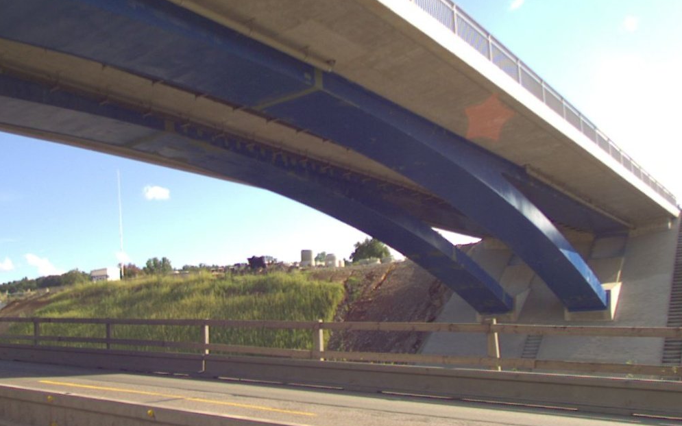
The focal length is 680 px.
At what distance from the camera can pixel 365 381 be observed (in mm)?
12537

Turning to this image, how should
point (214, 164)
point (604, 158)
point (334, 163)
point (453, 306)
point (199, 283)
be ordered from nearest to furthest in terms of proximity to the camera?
point (214, 164)
point (334, 163)
point (604, 158)
point (453, 306)
point (199, 283)

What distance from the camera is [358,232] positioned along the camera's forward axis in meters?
32.6

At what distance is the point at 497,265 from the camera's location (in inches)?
2000

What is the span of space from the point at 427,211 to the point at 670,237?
19.6 m

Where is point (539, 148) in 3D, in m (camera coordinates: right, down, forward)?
(7.18, -2.23, 27.46)

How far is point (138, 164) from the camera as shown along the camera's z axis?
24476 millimetres

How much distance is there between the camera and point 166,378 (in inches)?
572

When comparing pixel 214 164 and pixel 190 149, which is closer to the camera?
pixel 190 149

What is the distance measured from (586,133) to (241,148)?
14.6 meters

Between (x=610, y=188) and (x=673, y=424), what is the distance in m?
28.5

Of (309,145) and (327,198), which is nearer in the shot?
(309,145)

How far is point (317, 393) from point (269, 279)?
4919cm

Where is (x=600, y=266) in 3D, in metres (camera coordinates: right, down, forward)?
(15.86, 3.38, 46.17)

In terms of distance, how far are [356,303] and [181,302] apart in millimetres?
18917

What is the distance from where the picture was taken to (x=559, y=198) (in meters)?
34.9

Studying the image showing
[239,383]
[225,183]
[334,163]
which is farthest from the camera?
[225,183]

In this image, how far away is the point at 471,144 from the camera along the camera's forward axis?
25.3 m

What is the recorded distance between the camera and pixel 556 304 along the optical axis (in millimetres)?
43822

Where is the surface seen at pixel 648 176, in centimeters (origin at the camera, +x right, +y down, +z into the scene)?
(1655, -178, 4164)

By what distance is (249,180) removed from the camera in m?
25.2

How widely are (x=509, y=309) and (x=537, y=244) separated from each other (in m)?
10.6

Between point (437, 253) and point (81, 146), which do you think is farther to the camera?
point (437, 253)
